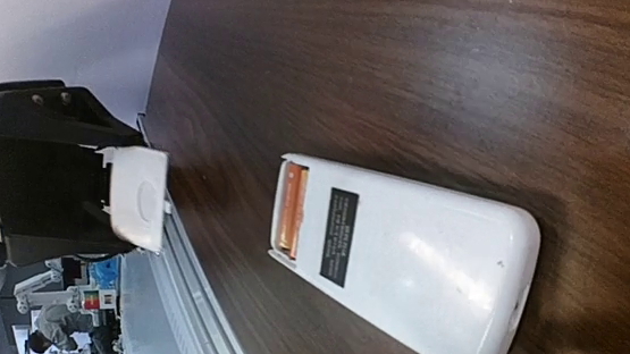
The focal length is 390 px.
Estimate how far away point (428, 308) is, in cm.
11.3
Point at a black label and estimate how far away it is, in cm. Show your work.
Position in the image: (343, 202)
Edges: (331, 280), (345, 191)
Apparent size = sqrt((345 - 331)^2 + (280 - 191)^2) = 90 px
Real size ≈ 3.5 cm
Distance = focal length * real size / apparent size = 390 * 3.5 / 90 = 15.2 cm
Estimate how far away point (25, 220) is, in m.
0.163
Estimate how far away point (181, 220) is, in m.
0.386
